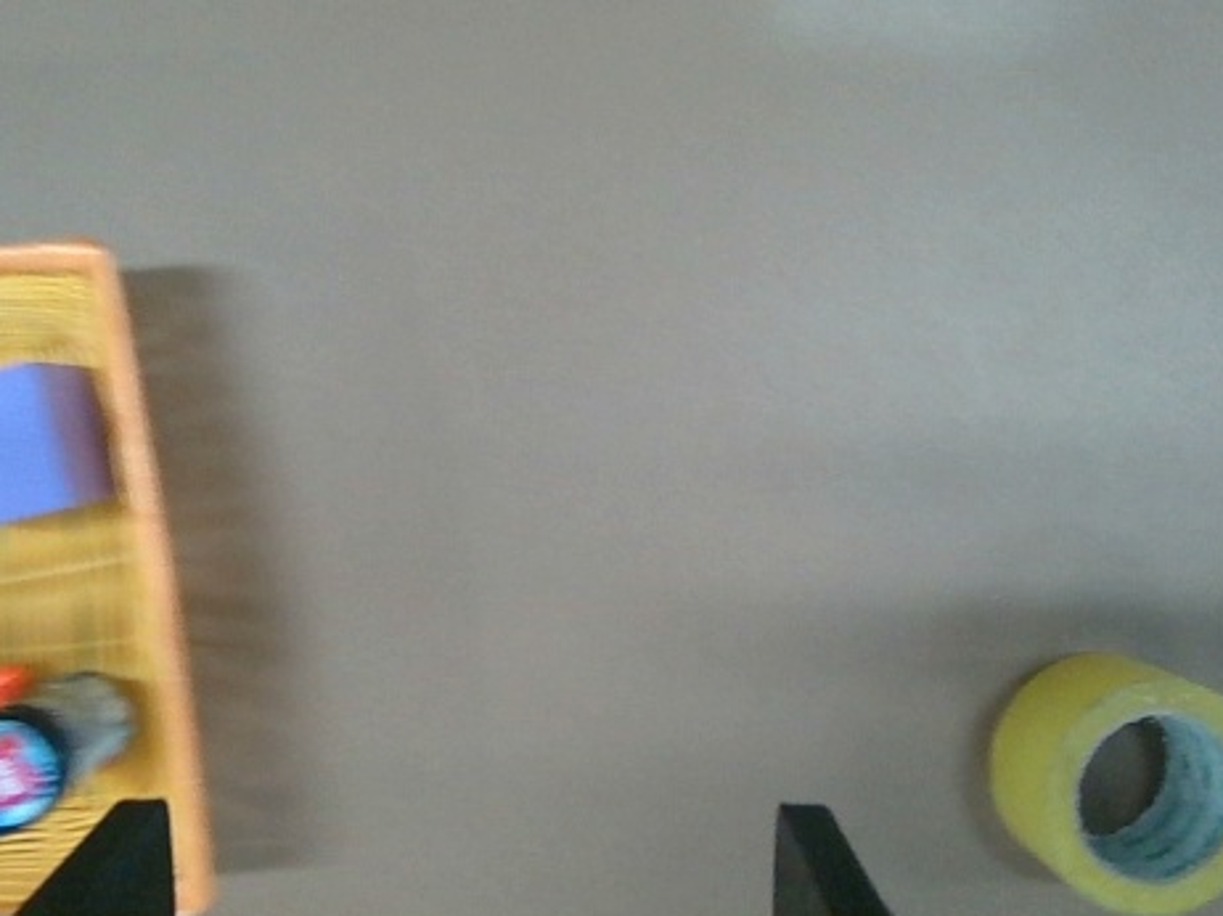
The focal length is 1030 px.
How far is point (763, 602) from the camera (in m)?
0.492
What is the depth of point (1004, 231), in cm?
48.5
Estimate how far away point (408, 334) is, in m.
0.477
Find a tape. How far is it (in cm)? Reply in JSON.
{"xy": [1203, 824], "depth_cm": 46.1}
